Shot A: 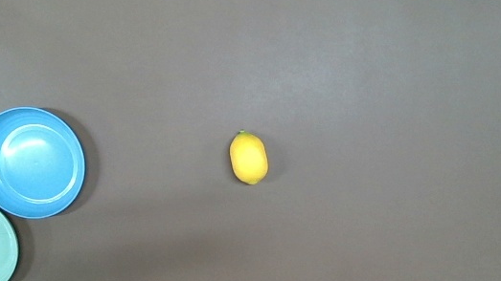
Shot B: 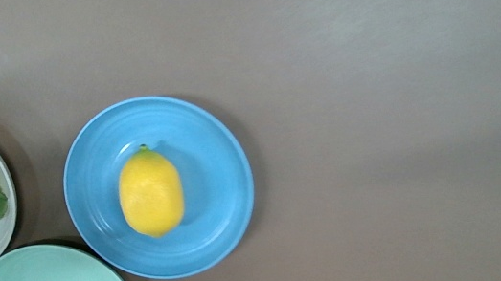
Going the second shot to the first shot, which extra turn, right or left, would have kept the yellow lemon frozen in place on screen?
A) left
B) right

B) right

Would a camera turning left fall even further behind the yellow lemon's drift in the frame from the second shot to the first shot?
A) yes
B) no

A) yes

